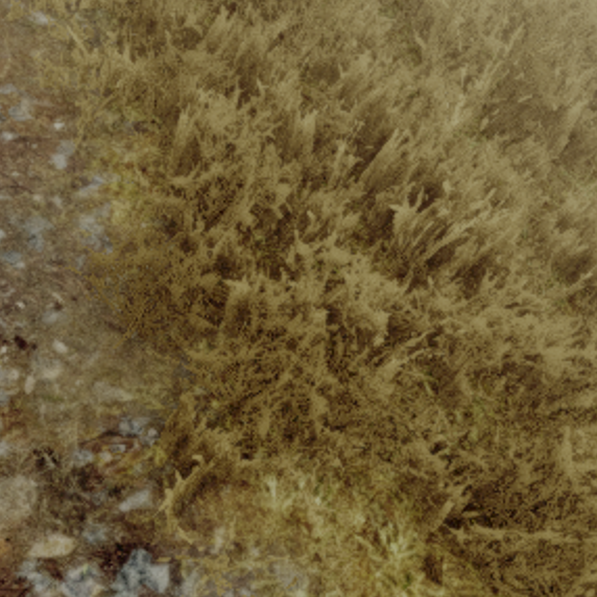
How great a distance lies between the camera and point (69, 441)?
84.8 inches

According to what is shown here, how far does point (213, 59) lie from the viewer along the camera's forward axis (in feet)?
9.51

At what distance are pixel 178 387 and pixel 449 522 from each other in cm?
116

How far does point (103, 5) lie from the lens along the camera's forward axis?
329 cm

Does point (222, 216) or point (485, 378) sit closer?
point (222, 216)

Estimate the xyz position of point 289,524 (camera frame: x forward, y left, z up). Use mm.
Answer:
(2283, 34, -810)

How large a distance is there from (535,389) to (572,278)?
908 mm

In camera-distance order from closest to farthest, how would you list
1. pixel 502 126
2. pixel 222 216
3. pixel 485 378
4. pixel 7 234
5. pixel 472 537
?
1. pixel 472 537
2. pixel 7 234
3. pixel 222 216
4. pixel 485 378
5. pixel 502 126

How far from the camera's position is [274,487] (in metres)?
2.34

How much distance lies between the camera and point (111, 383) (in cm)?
232

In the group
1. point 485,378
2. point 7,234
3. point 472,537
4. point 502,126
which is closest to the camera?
point 472,537

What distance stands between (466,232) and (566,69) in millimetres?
1660

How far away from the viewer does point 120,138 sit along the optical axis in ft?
9.60

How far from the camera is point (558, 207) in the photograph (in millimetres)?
3885

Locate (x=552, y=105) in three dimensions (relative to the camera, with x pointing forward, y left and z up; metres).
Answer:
(3.60, -1.30, 0.96)

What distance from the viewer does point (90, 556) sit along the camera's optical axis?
1988 millimetres

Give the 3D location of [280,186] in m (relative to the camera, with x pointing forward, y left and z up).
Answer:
(2.46, 0.07, 0.38)

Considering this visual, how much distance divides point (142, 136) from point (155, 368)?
111 centimetres

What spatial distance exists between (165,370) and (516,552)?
56.8 inches

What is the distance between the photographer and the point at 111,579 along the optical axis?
6.48 feet

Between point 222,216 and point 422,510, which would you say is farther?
point 222,216

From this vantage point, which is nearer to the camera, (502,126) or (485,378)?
(485,378)

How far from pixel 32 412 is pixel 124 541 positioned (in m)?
0.53
